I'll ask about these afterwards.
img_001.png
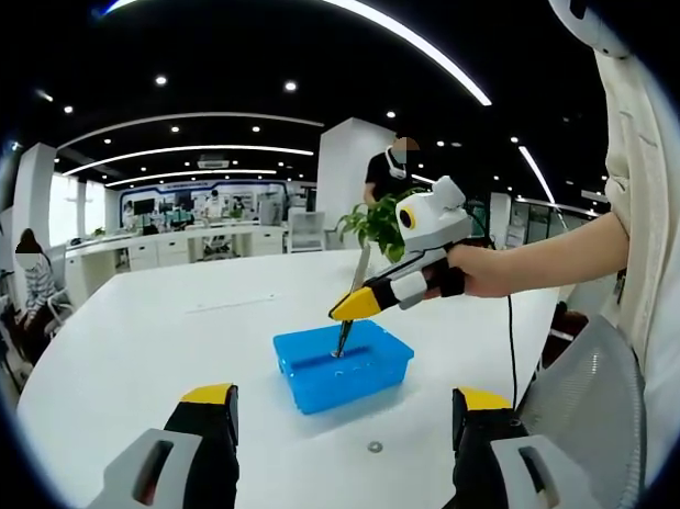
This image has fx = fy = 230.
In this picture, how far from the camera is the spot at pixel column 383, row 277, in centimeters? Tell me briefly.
Depth: 24 centimeters.

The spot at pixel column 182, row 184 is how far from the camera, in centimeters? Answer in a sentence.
The camera is 458 centimeters from the spot at pixel column 182, row 184.

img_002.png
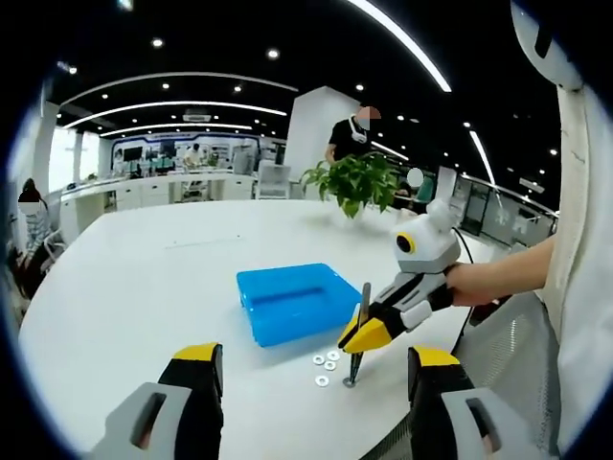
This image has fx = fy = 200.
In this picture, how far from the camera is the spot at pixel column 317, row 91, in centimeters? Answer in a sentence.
It's 269 centimeters away.

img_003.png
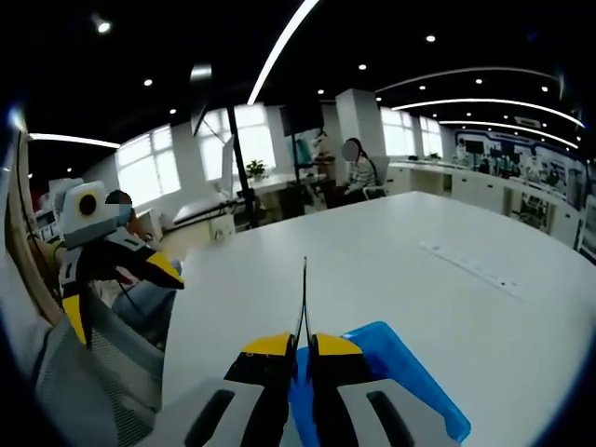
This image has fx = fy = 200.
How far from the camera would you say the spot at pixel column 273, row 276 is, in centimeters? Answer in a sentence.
I'd say 40 centimeters.

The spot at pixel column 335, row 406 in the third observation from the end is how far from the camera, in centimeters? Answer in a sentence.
The camera is 24 centimeters from the spot at pixel column 335, row 406 in the third observation from the end.

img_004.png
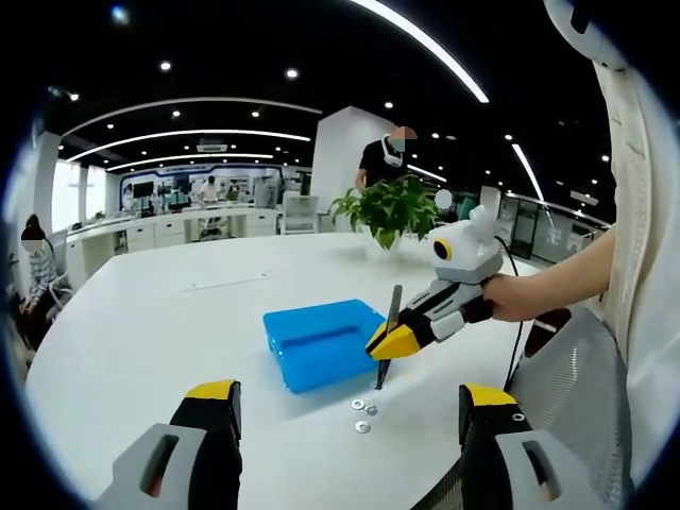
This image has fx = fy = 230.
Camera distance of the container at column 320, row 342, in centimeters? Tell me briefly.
Around 34 centimeters.

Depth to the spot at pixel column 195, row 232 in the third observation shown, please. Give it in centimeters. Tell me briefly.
335 centimeters or so.

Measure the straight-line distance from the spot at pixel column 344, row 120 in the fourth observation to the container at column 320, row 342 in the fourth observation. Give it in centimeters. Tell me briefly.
Around 353 centimeters, point to point.

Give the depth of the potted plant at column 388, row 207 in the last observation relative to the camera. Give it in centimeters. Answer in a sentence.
Its depth is about 71 centimeters.

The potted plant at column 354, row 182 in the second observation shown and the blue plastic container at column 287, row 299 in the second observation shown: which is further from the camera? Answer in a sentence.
I think the potted plant.

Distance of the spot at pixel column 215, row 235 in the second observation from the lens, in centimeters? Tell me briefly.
About 57 centimeters.

